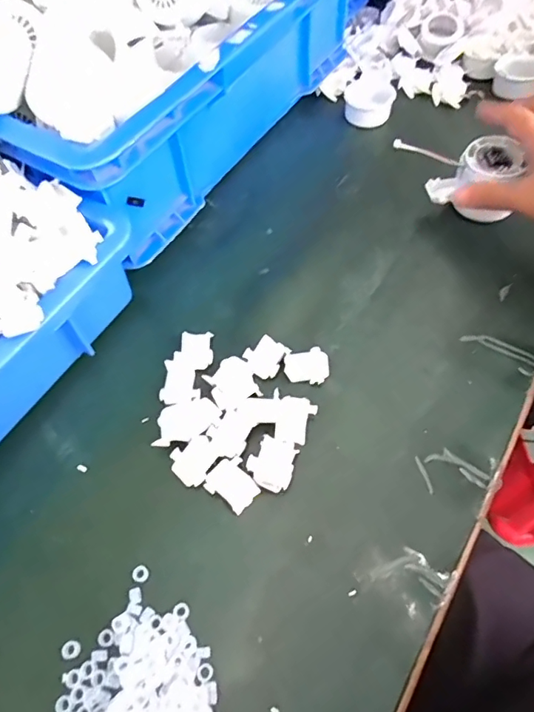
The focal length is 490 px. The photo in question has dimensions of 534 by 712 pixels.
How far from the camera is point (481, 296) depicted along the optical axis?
407mm

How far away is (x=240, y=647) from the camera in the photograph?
0.286m

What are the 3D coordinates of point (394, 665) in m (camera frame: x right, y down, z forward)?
(0.072, 0.174, 0.275)

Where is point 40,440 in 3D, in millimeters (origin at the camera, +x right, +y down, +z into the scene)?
(-171, 63, 369)

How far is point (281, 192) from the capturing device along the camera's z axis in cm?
49.5

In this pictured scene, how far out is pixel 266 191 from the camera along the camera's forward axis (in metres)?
0.493

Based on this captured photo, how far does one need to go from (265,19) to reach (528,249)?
0.298m

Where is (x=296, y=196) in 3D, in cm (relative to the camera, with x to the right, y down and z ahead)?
(2.9, -16.1, 49.3)

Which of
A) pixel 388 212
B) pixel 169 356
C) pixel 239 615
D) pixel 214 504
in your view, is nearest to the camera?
pixel 239 615

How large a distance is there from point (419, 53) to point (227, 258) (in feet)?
1.194

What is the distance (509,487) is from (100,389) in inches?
33.90

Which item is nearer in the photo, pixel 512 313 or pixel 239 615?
pixel 239 615

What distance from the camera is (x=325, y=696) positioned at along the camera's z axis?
0.271 metres

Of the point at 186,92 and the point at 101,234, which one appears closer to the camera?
the point at 101,234

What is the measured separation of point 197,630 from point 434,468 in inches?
7.21

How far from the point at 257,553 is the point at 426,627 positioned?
0.354ft

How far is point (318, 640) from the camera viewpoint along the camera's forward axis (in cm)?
28.6

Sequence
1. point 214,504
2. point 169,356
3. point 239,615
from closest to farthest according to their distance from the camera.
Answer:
point 239,615
point 214,504
point 169,356

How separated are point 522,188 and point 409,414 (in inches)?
7.74

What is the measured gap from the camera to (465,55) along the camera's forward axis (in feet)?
1.816

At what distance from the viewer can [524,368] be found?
367 mm

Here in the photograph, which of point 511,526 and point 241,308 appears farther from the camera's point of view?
point 511,526

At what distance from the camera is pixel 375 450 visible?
34.3 centimetres
